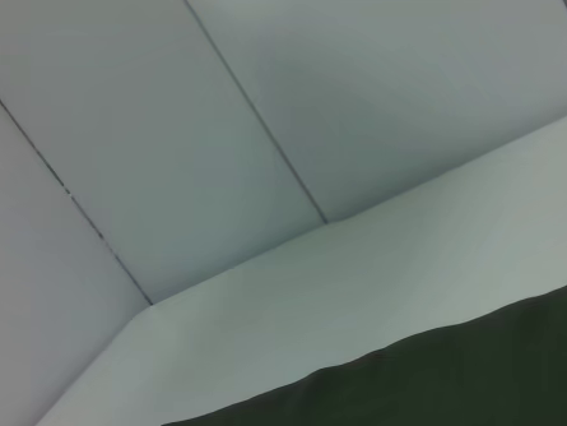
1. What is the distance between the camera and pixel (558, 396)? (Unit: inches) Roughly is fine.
17
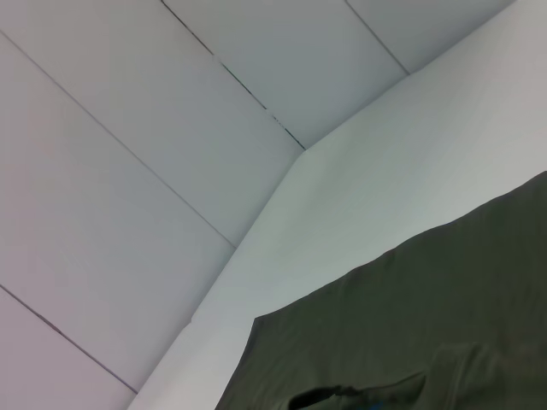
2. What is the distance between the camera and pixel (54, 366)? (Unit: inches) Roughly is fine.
36
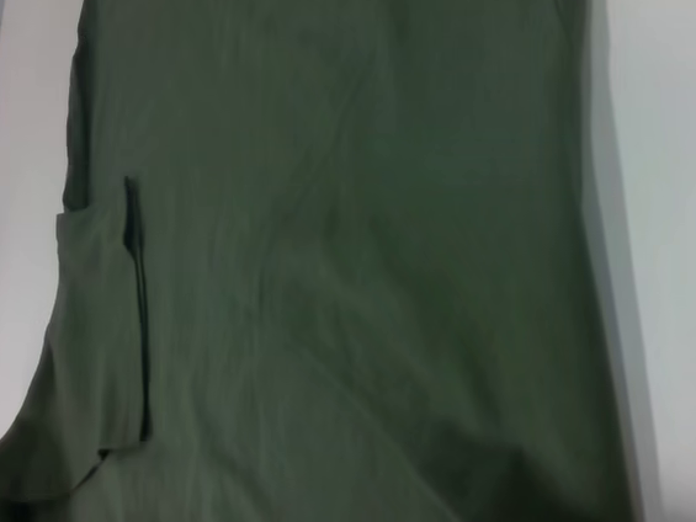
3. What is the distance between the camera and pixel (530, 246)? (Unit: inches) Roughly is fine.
10
